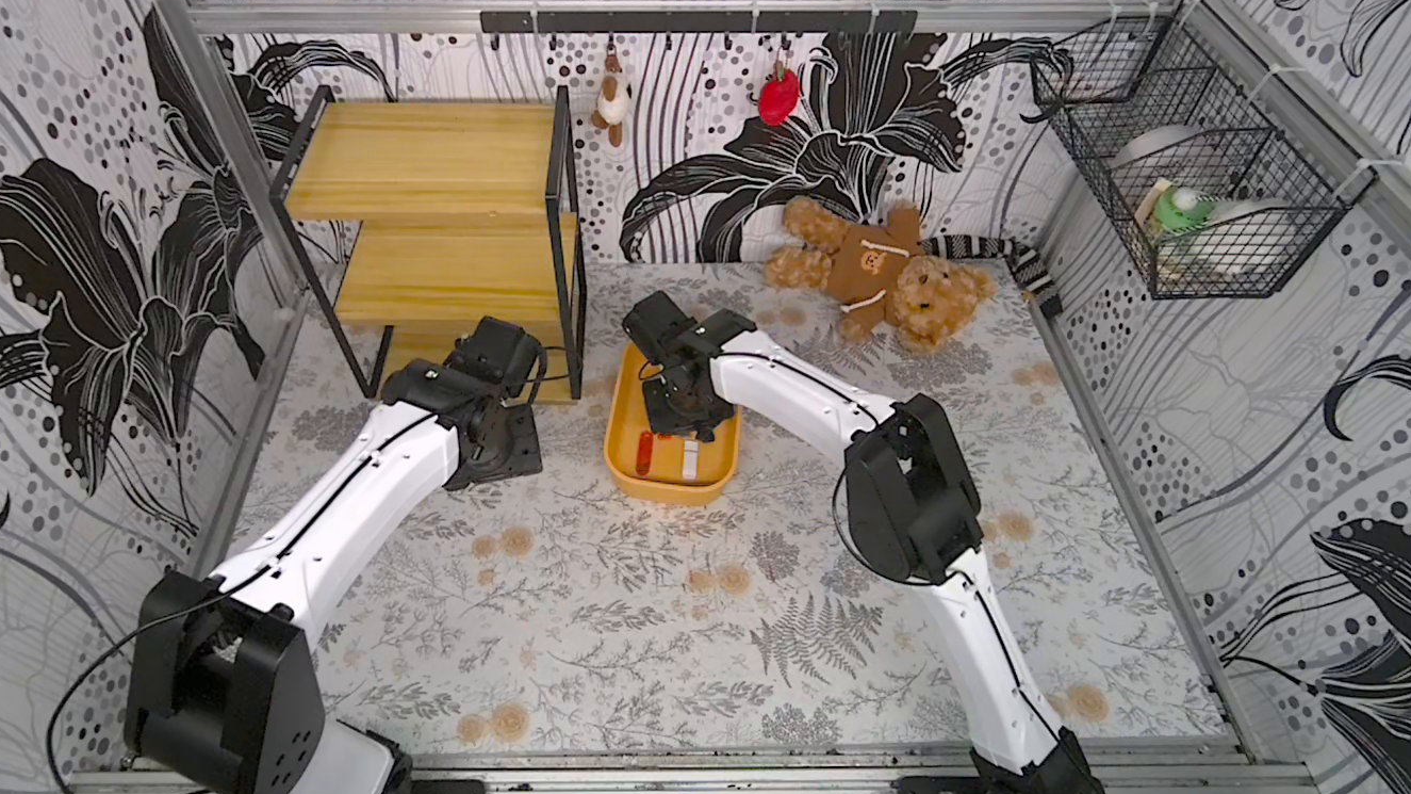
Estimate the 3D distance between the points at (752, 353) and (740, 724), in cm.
39.7
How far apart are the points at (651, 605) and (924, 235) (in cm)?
73.0
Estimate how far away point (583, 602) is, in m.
0.898
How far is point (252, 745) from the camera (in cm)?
42.2
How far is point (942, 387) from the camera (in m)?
1.087
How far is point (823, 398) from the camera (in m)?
0.656
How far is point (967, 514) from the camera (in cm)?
63.0
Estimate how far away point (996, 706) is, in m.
0.637
